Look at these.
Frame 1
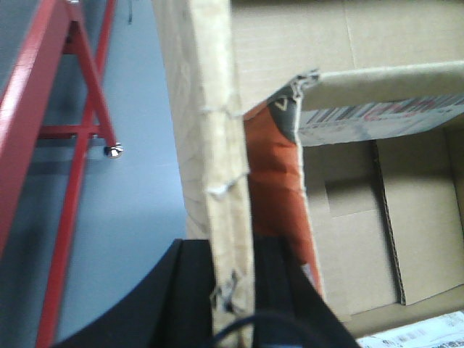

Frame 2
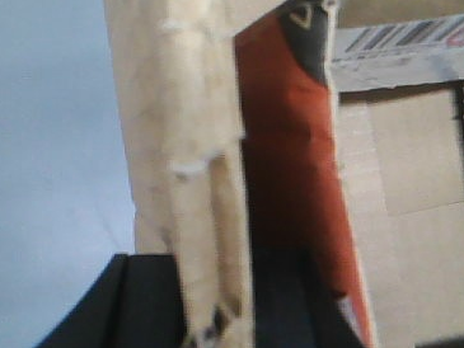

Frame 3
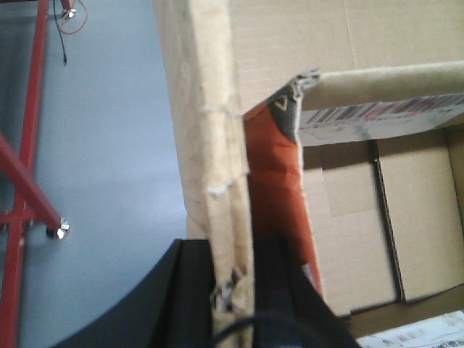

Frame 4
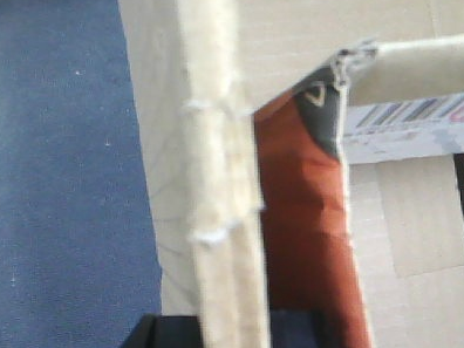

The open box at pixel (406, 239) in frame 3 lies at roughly 0.299 meters from the camera.
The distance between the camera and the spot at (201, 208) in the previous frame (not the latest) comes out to 0.110 meters.
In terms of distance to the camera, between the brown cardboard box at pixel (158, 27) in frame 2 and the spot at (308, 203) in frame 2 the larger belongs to the spot at (308, 203) in frame 2.
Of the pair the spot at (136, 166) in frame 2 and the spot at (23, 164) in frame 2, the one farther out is the spot at (23, 164) in frame 2.
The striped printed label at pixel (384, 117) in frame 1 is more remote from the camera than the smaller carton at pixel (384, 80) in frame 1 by 0.047 meters.
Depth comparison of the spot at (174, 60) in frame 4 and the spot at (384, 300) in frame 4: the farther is the spot at (384, 300) in frame 4.
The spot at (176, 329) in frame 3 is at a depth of 0.077 meters.
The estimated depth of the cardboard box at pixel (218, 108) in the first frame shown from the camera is 0.095 meters.
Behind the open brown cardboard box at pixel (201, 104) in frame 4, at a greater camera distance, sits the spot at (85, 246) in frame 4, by 0.476 meters.
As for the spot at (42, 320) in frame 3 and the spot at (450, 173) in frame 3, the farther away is the spot at (42, 320) in frame 3.
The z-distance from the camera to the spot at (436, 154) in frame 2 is 0.295 meters.
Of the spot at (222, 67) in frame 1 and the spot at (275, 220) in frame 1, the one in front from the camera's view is the spot at (222, 67) in frame 1.
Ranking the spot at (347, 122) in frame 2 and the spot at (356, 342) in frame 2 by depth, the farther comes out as the spot at (347, 122) in frame 2.
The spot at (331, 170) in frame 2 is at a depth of 0.131 meters.
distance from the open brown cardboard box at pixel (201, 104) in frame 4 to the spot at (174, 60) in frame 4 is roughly 0.010 meters
